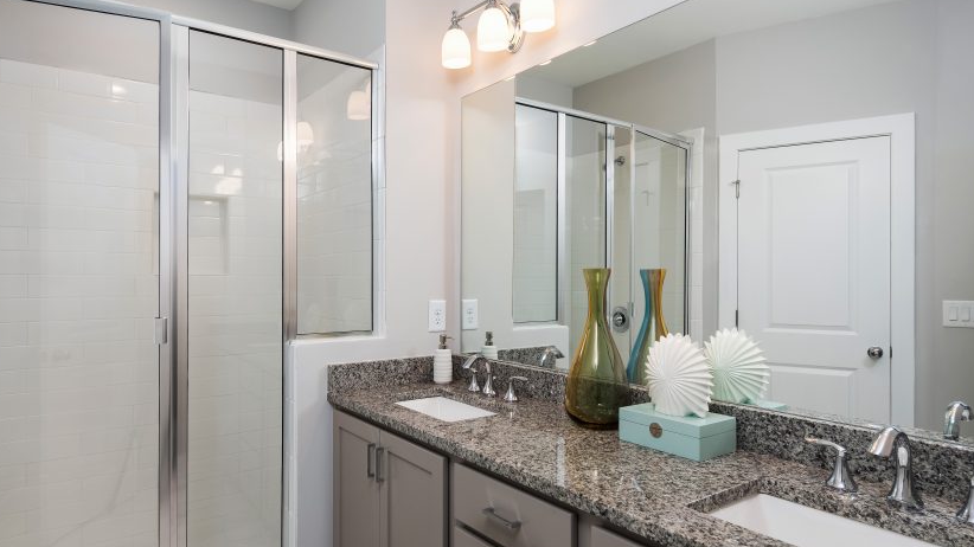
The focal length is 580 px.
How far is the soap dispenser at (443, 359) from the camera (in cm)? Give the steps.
Edge pixels: (442, 333), (442, 384)
Real size ≈ 19.3 cm
Size in the image = 384 − 333 = 51 px
Distance from the camera = focal length × real size / size in the image = 580 × 19.3 / 51 = 219.5 cm
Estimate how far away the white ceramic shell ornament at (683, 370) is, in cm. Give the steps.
Edge pixels: (679, 333), (679, 416)
Real size ≈ 19.0 cm
Size in the image = 416 − 333 = 83 px
Distance from the camera = focal length × real size / size in the image = 580 × 19.0 / 83 = 132.8 cm
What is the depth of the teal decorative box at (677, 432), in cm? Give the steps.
Edge pixels: (618, 423), (736, 442)
Real size ≈ 26.5 cm
Size in the image = √((736 − 618)² + (442 − 423)²) = 120 px
Distance from the camera = focal length × real size / size in the image = 580 × 26.5 / 120 = 128.1 cm
